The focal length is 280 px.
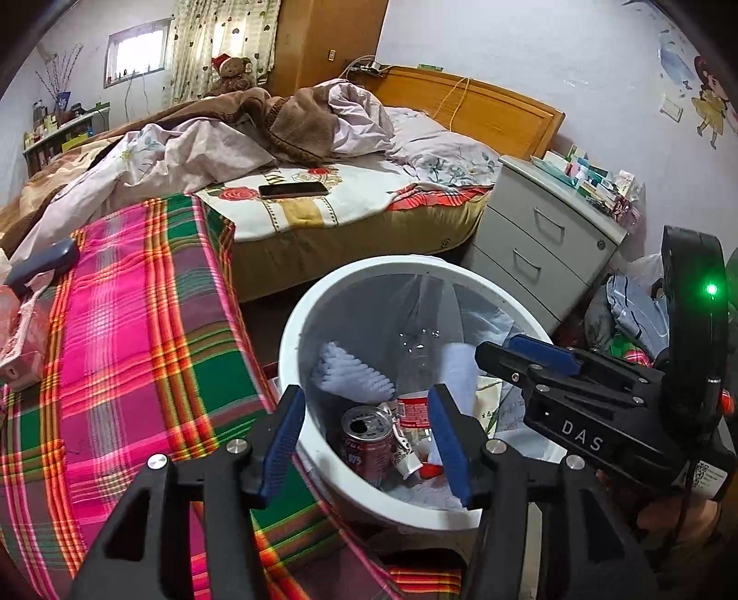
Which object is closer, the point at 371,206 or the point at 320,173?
the point at 371,206

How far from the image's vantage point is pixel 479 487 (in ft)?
0.210

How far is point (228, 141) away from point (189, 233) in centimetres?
50.7

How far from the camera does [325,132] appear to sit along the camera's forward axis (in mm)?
727

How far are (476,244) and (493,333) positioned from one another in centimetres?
61.8

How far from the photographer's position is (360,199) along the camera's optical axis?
2.031 feet

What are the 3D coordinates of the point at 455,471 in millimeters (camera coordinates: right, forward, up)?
(28, 77, -48)

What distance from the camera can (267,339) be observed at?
0.585 metres

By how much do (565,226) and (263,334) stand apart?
0.768 metres

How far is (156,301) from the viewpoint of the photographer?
0.190 metres

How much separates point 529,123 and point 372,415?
3.807 ft

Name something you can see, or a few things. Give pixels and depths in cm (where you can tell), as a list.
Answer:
- phone (293,189): 60.0 cm
- red drink can (367,439): 22.9 cm
- dark case (42,266)
- red label (415,411): 26.3 cm
- white trash bin (295,333): 19.0 cm
- pink packet (23,333)

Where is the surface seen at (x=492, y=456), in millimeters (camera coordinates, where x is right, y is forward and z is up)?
(37, 71, -40)

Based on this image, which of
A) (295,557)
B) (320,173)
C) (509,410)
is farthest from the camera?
(320,173)

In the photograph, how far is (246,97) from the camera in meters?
0.545

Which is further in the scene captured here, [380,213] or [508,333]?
[380,213]

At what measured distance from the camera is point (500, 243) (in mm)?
738

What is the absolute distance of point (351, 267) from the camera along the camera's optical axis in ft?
0.816
